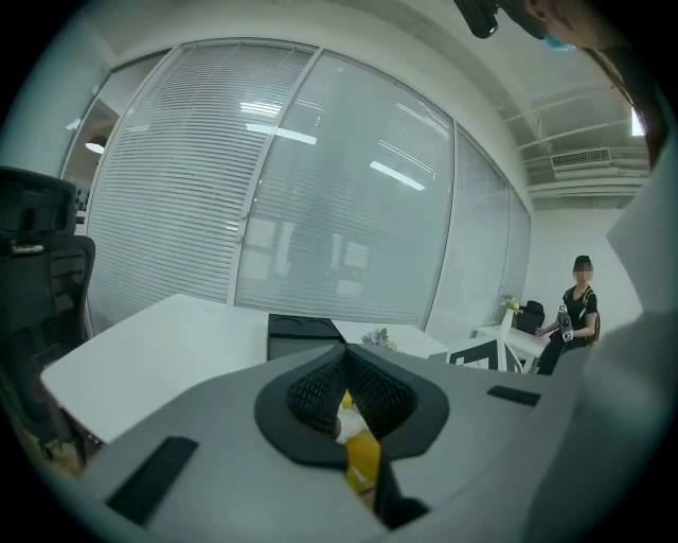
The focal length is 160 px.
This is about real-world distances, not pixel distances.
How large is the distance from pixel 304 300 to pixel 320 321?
0.725 ft

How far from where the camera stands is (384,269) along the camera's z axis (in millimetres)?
764

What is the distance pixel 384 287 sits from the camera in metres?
0.779

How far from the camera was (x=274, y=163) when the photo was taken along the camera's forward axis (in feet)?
1.828

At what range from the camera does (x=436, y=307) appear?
0.923 meters

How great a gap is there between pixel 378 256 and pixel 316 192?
0.401 meters

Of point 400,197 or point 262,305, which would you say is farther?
point 400,197

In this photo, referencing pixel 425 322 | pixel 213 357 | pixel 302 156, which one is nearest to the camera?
pixel 213 357

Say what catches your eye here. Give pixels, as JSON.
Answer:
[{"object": "person", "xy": [577, 315]}]

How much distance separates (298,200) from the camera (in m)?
0.608

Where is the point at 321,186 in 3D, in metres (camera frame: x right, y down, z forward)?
(-0.079, -0.350, 0.625)

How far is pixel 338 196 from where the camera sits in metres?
0.652

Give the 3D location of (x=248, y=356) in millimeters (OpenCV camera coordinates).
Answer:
(-228, 217, 337)

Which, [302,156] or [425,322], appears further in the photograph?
[425,322]

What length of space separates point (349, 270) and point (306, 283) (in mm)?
195

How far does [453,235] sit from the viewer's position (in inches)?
35.26

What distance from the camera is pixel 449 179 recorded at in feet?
2.737

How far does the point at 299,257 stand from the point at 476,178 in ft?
4.731
